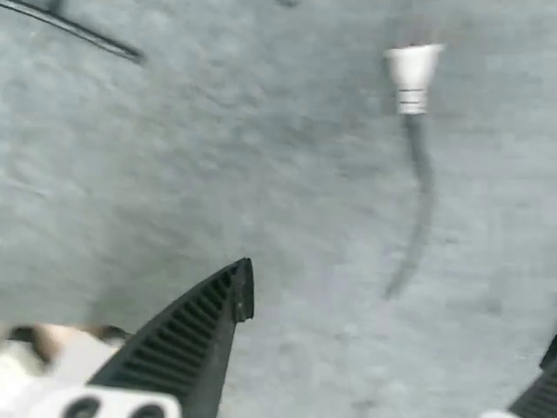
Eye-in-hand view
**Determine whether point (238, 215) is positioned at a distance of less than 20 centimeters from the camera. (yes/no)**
no

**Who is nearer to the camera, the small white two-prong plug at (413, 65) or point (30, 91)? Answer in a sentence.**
Of the small white two-prong plug at (413, 65) and point (30, 91), the lower depth value goes to point (30, 91).

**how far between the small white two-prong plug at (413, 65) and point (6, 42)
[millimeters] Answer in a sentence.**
distance from the small white two-prong plug at (413, 65) to point (6, 42) is roughly 222 millimeters

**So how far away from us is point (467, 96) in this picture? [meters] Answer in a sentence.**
The camera sees point (467, 96) at a depth of 0.253 meters.

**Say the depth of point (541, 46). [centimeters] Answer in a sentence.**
The range from the camera to point (541, 46) is 25.5 centimeters.

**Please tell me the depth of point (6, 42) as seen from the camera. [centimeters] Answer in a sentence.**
From where the picture was taken, point (6, 42) is about 19.7 centimeters away.

